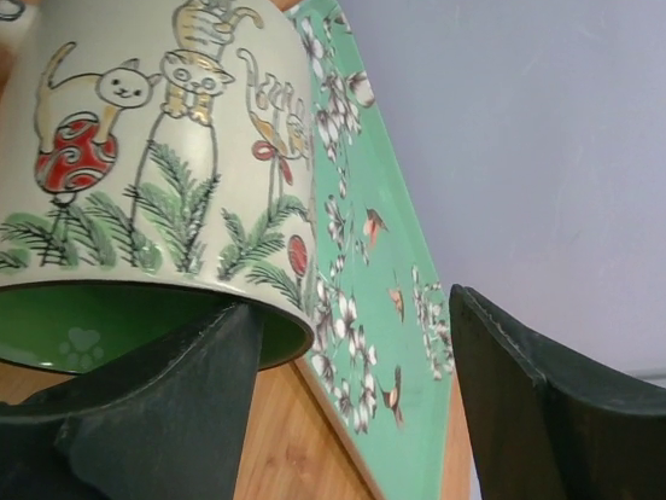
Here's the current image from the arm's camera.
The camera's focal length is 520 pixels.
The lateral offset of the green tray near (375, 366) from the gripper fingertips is 2 cm right.
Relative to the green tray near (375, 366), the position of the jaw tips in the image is higher.
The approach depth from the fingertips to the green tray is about 12 cm.
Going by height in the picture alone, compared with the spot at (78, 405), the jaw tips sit higher.
